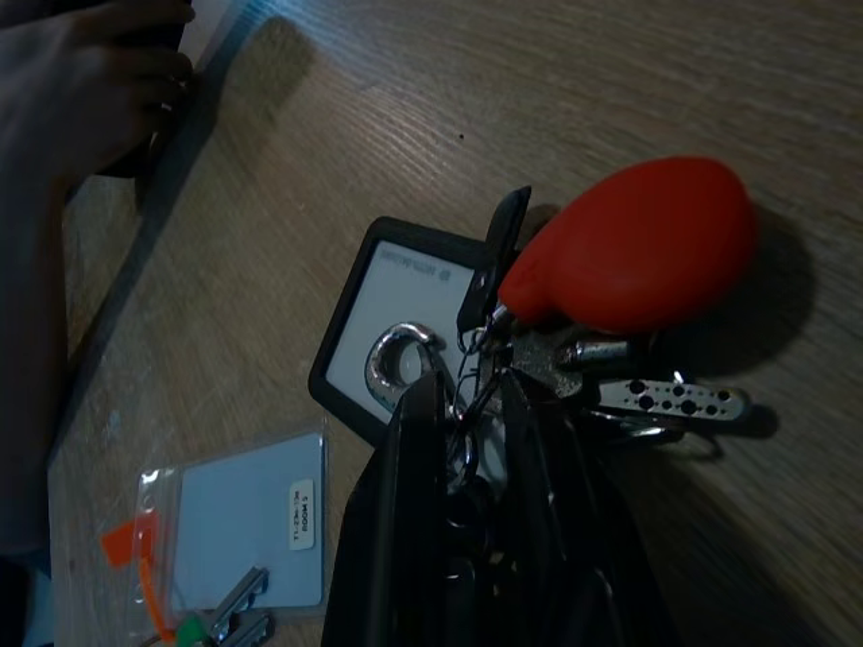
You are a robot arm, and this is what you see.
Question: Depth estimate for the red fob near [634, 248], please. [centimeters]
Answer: 9.1 centimeters

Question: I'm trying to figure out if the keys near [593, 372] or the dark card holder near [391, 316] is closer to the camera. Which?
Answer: the keys

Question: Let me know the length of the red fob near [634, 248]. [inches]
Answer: 1.9 inches

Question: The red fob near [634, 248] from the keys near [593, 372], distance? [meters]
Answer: 0.028 meters

